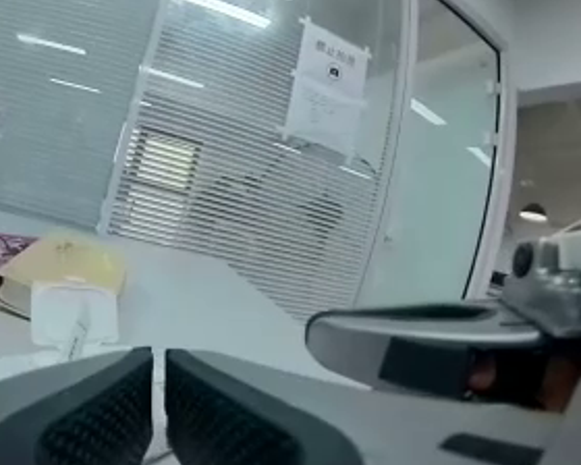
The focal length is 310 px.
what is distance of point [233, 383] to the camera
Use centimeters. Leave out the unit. 8.7
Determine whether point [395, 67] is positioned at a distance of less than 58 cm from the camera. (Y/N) N
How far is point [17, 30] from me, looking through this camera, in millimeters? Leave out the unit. 606
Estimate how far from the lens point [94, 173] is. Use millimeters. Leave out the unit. 827
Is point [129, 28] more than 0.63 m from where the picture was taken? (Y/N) Y
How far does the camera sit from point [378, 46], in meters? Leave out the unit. 1.356
